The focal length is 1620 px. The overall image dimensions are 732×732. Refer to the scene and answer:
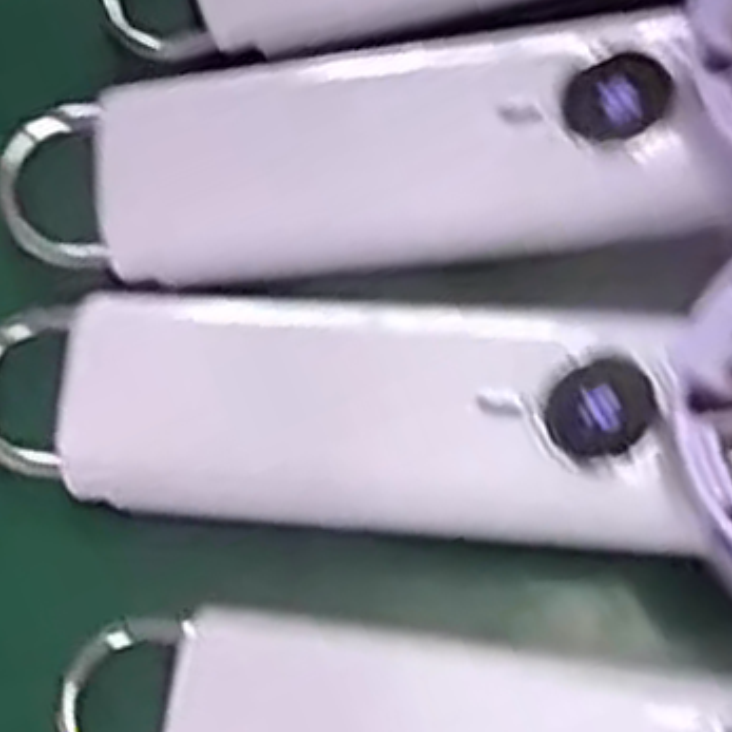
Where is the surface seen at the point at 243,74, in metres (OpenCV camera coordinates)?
(-0.024, -0.058, 0.325)

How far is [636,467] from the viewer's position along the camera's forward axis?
10.94 inches

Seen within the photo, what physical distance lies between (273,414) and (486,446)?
41mm

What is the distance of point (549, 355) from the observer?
0.948 feet

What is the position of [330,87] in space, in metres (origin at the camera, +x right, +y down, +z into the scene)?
(-0.007, -0.054, 0.319)

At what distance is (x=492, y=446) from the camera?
287 millimetres

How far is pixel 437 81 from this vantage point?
0.312m

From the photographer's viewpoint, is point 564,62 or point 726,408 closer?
point 726,408

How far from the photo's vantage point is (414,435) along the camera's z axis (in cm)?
29.1

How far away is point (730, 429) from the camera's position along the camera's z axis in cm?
26.9

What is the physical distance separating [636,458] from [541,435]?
1.7cm

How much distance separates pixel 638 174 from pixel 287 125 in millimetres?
69

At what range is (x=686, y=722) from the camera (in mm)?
267

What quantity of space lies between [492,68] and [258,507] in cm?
9.4

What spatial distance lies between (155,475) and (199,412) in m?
0.014

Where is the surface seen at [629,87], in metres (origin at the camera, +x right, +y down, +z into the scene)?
(0.048, -0.051, 0.300)

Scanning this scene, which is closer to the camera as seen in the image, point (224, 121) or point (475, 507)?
point (475, 507)

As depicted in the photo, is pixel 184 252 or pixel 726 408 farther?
pixel 184 252

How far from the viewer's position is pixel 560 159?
0.301 metres

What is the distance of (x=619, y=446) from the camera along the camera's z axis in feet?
0.915
